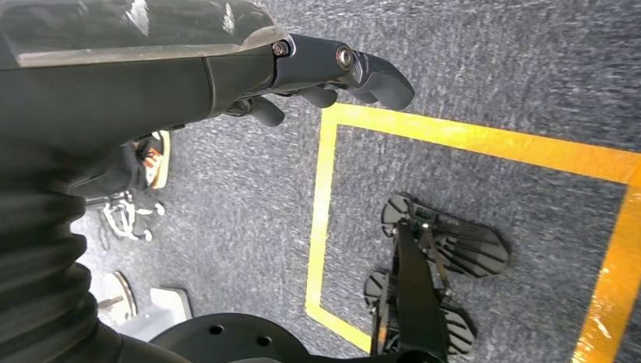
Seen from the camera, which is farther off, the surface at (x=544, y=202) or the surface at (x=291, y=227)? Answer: The surface at (x=291, y=227) sits farther back.
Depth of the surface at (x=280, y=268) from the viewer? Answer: That's 70.5 cm.
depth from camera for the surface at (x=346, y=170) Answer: About 58.2 cm from the camera.
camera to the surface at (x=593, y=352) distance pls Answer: I'd estimate 40.5 cm.
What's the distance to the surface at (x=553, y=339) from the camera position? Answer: Roughly 42.7 cm.
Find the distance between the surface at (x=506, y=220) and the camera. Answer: Roughly 44.2 cm.
